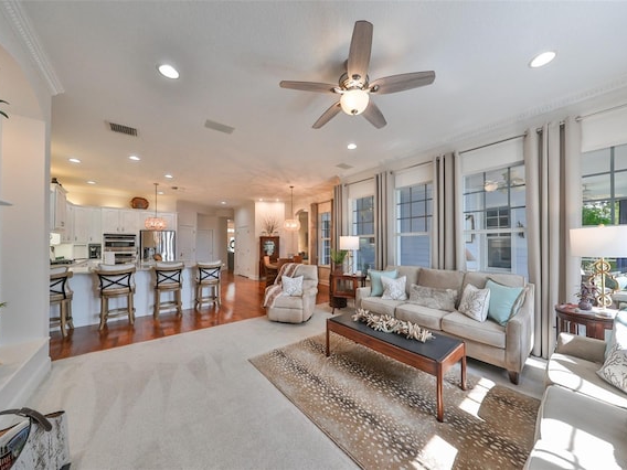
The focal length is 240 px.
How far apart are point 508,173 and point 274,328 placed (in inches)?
165

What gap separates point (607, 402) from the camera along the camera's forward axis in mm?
1353

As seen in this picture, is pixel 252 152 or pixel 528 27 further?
pixel 252 152

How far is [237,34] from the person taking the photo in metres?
1.88

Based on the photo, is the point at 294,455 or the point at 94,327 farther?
the point at 94,327

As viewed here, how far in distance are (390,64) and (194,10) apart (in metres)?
1.57

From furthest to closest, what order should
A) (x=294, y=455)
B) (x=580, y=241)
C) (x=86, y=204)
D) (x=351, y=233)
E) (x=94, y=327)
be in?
(x=86, y=204) → (x=351, y=233) → (x=94, y=327) → (x=580, y=241) → (x=294, y=455)

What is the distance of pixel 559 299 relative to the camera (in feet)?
8.95

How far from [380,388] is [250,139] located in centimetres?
365

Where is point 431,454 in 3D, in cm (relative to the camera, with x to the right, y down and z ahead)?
(77, 144, 156)

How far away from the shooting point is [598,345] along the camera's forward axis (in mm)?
1791

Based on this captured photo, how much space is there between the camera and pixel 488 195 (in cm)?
360

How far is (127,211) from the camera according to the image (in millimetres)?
7486

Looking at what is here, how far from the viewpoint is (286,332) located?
3.68 m

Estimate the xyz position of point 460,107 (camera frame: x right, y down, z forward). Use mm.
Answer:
(1809, -1558, 2895)

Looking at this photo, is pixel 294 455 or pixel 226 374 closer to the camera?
pixel 294 455

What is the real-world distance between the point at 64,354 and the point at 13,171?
2.12 meters

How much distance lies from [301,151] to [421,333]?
3.35 m

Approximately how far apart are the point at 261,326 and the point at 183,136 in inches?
124

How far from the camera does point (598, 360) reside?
1.76 m

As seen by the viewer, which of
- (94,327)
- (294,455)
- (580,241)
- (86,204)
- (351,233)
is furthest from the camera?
(86,204)

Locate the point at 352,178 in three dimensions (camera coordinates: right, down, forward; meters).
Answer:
(0.92, -1.31, 5.56)

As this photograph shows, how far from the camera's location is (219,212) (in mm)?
10388
